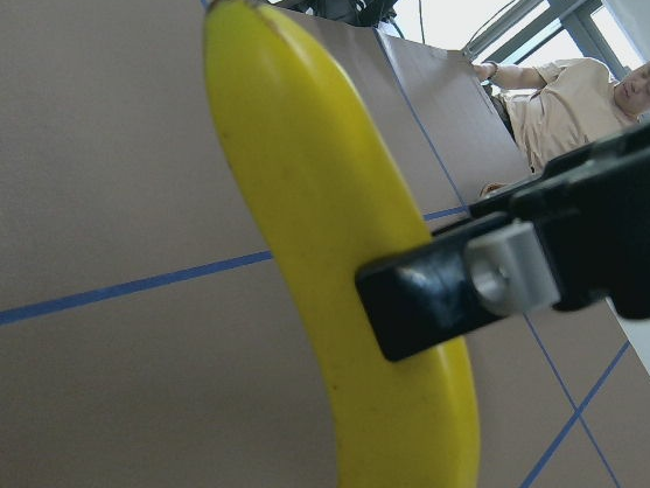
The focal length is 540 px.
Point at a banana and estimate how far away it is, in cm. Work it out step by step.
Pixel: (325, 192)
Opposite edges: (282, 272), (425, 226)
Span in pixels = √((425 − 282)² + (272 − 226)²) = 150 px
Real span ≈ 4.0 cm
Depth = focal length × real span / span in pixels = 540 × 4.0 / 150 = 14.4 cm
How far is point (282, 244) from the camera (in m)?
0.144
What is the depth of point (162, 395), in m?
0.451
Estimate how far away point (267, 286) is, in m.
0.582
